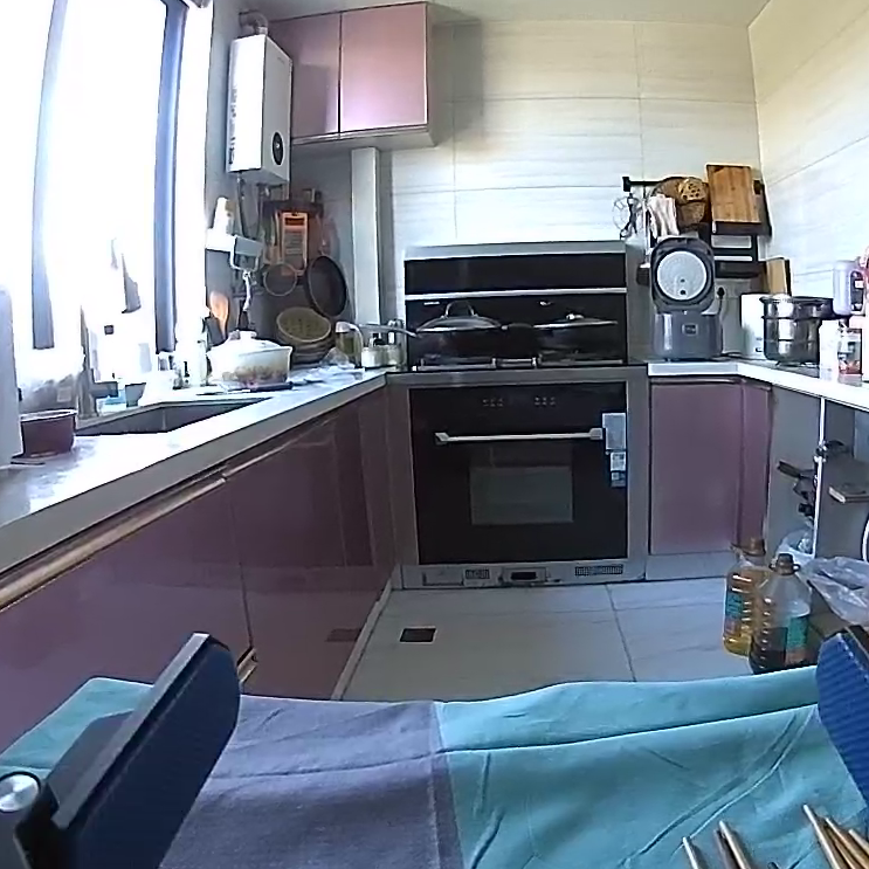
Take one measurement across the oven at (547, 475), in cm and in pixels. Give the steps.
True span ~ 86.9 cm
Opposite edges: (409, 479), (646, 473)
Span in pixels = sqrt((646 - 409)**2 + (479 - 473)**2) = 237 px
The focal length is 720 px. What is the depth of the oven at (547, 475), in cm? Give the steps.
Depth = focal length * true span / span in pixels = 720 * 86.9 / 237 = 264.0 cm
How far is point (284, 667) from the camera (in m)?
1.337
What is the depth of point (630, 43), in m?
2.907
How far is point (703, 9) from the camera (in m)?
2.705
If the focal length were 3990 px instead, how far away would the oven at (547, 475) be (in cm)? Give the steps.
Depth = focal length * true span / span in pixels = 3990 * 86.9 / 237 = 1463.0 cm
